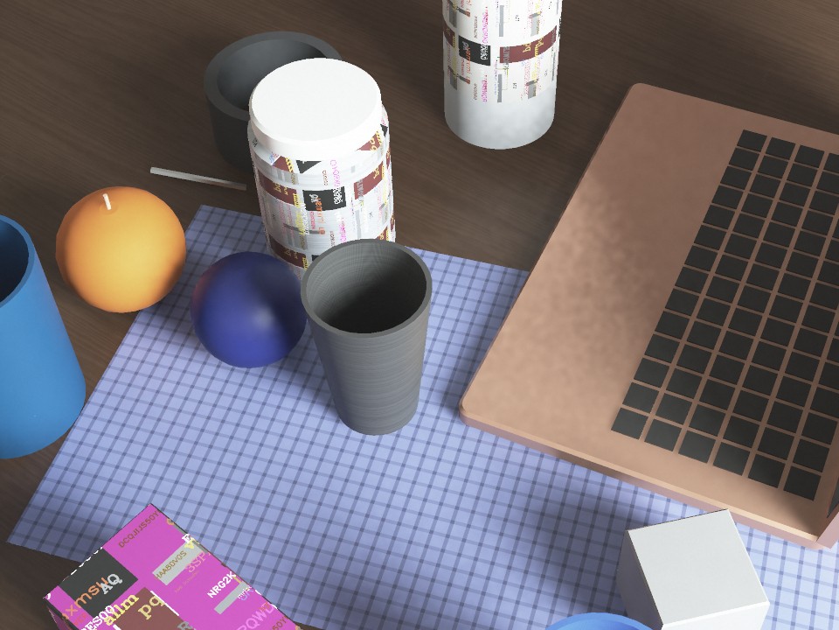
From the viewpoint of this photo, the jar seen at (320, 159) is 27.6 inches away.
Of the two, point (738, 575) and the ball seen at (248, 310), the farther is the ball seen at (248, 310).
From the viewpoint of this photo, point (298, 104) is 28.1 inches away.
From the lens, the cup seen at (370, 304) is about 27.7 inches away.
